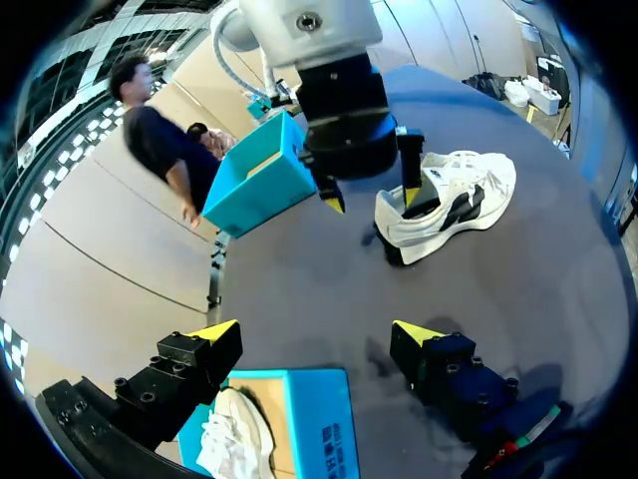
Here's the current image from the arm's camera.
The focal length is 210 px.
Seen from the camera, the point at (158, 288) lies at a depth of 51.6 inches.
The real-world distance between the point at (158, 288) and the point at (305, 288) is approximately 61.7 inches.
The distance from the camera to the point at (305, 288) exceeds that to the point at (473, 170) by 7.2 inches.
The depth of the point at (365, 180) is 18.1 inches.
